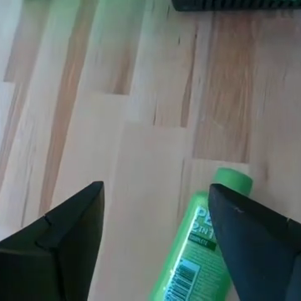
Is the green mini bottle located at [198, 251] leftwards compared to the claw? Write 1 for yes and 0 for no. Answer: 0
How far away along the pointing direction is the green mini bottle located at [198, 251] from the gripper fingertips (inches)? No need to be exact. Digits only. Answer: 1
